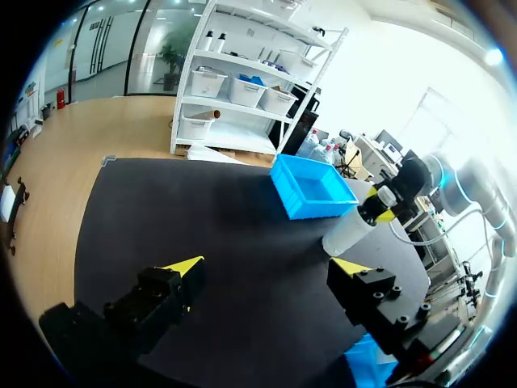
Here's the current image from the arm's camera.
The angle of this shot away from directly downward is 48 deg.
